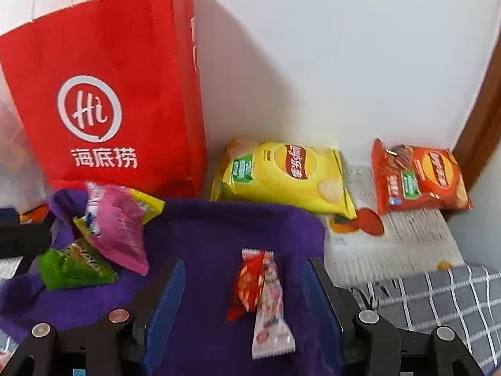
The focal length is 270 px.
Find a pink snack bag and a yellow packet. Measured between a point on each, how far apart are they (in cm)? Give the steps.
Pink snack bag: pixel (113, 217), depth ≈ 26.4 cm
Yellow packet: pixel (274, 173), depth ≈ 34.6 cm
Offset across the image ≈ 18.2 cm
Depth offset = 34.6 - 26.4 = 8.2 cm
Total distance = √(offset across the image² + depth offset²) = √(18.2² + 8.2²) = 20.0 cm
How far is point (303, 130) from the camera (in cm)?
39.6
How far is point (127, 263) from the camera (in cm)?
27.0
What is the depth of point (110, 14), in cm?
17.9
